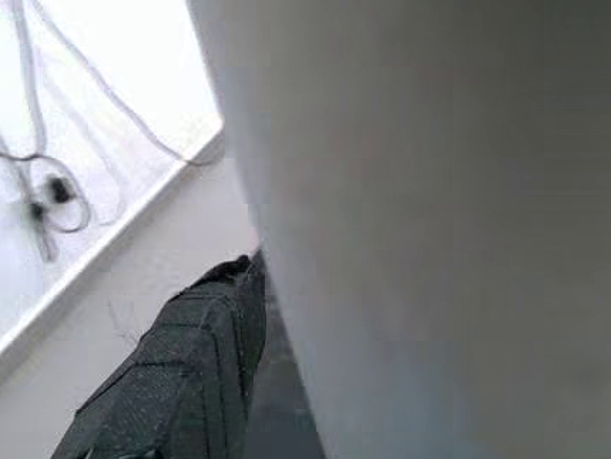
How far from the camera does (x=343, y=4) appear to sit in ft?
0.149

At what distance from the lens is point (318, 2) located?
0.152ft

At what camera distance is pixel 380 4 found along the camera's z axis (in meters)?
0.045

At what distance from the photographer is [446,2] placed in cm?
4.4

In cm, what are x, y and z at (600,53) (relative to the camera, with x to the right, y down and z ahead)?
(2.3, -1.4, 4.4)

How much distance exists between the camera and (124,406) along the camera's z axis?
0.224 ft

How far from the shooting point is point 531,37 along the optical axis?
44 mm

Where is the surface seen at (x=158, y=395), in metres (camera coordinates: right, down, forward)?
(-0.017, 0.019, 0.069)

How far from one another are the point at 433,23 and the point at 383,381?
1.38 inches

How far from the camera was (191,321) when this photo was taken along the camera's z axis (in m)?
0.081

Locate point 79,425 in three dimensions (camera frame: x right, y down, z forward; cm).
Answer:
(-2.5, 2.2, 6.8)

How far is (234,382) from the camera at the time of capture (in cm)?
8.4

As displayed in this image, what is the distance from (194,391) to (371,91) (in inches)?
1.71

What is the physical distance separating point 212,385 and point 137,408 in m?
0.011

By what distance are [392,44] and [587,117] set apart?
17 mm

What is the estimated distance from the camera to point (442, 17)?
0.145 ft

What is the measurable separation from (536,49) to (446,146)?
0.034 feet
